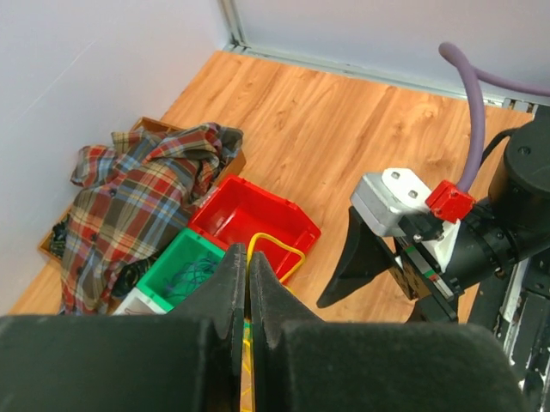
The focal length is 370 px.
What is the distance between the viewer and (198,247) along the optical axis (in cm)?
61.8

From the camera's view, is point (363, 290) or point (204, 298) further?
point (363, 290)

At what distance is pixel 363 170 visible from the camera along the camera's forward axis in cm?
68.7

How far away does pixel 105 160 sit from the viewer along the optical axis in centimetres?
61.8

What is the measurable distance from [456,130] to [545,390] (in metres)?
0.428

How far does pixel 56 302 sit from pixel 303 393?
0.760 meters

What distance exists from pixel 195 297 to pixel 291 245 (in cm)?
54.6

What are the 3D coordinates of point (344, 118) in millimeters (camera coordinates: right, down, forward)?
(136, -174, 756)

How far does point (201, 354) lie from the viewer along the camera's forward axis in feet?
0.111

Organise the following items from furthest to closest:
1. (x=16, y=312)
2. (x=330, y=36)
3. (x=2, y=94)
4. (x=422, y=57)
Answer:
(x=330, y=36), (x=422, y=57), (x=16, y=312), (x=2, y=94)

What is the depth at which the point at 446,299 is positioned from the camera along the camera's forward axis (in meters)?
0.254

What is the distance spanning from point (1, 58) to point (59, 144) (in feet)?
0.547

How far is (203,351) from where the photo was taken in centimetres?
3.5

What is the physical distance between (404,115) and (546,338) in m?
0.431

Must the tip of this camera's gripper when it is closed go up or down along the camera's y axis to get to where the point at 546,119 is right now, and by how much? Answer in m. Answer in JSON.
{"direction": "up", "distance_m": 0.075}

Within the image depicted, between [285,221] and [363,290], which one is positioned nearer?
[363,290]

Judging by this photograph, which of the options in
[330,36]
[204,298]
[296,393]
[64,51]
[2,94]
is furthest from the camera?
[330,36]

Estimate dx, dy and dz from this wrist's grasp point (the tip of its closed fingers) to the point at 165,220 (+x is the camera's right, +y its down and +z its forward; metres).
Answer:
(-0.155, 0.001, 0.401)

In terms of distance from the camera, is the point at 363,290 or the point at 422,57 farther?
the point at 422,57

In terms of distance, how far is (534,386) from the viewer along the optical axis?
1.580ft

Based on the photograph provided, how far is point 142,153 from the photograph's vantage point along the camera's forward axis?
1.938ft

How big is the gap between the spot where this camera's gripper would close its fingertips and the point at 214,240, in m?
0.434

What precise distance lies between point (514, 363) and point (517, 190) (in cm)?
37.1

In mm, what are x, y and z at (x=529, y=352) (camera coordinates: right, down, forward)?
(332, 192, 502)

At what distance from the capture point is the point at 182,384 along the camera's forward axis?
31 millimetres

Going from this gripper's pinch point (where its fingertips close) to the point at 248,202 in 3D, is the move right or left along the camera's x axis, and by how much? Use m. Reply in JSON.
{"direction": "left", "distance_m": 0.036}

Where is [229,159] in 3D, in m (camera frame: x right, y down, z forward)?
(-0.084, -0.086, 0.678)
